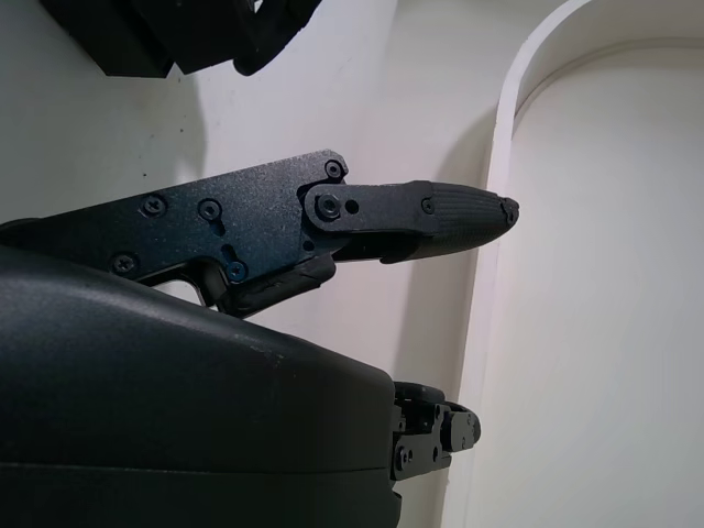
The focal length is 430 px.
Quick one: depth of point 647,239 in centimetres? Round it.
approximately 92 cm
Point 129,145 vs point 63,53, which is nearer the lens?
point 63,53
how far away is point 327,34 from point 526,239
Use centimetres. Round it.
approximately 64 cm
